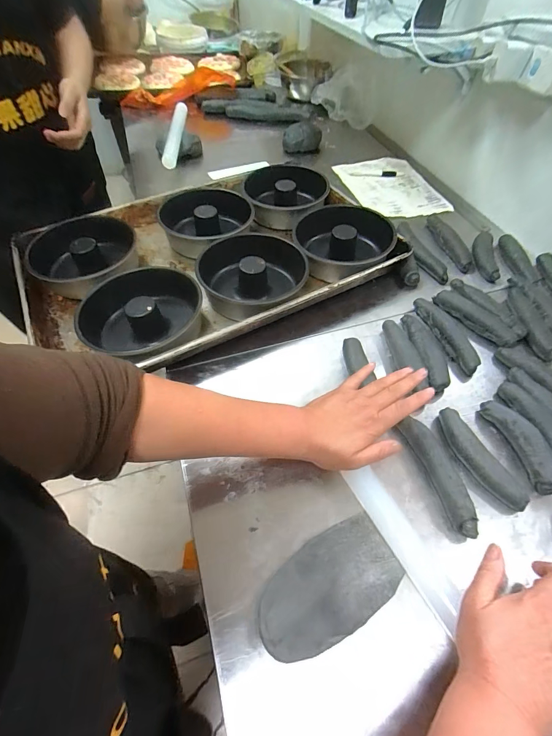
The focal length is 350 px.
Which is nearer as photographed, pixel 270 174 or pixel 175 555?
pixel 270 174

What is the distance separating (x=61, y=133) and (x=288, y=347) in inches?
22.10

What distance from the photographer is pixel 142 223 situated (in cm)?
69.7

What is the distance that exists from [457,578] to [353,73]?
3.589 feet

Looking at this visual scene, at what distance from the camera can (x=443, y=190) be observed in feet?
2.586

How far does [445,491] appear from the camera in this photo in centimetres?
38.1

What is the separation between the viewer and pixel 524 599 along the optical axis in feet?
0.953

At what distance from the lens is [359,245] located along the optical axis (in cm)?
66.7

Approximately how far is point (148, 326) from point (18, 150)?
43.1 cm

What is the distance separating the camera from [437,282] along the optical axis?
605 millimetres

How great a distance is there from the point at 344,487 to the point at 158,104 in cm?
122.0

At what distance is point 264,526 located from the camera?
0.380m

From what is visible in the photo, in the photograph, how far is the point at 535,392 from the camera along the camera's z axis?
457 mm

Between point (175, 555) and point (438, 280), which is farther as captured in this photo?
point (175, 555)

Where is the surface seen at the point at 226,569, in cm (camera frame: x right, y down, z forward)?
(-4.9, 20.4, 35.6)

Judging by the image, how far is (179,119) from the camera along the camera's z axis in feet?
3.007

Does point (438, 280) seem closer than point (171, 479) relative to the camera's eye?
Yes

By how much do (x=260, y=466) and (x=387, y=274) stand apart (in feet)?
1.295

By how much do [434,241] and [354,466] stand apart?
0.557m

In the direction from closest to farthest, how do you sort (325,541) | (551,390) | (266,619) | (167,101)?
1. (266,619)
2. (325,541)
3. (551,390)
4. (167,101)

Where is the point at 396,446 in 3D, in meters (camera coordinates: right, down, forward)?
(0.129, 0.084, 0.374)

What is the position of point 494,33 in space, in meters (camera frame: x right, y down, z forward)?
(0.369, -0.565, 0.573)

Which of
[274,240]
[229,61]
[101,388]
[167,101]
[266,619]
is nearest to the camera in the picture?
[101,388]
